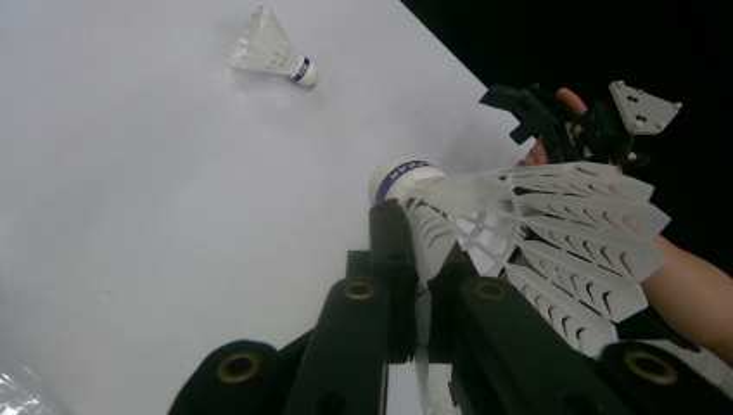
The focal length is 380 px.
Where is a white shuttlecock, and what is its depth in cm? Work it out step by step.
Position in the image: (265, 54)
Edge pixels: (243, 33), (313, 66)
Size in the image = sqrt((313 - 243)**2 + (66 - 33)**2) = 77 px
Real size ~ 7.5 cm
Distance from the camera = focal length * real size / size in the image = 380 * 7.5 / 77 = 37.0 cm
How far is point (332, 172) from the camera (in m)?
0.36
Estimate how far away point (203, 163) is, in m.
0.31
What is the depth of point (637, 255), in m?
0.12
